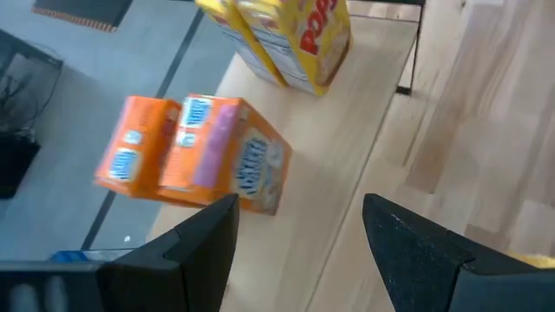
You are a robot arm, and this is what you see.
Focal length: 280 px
Query: Give me the side offset to the orange box seen at [132, 165], measured from the fingertips. In cm, please. Number only. Use signs: + is right.
Result: -11.1
Query: fingertips to the orange box seen at [132, 165], forward component along the gripper's pointing direction only? In cm, please. Number only.
Result: 8.1
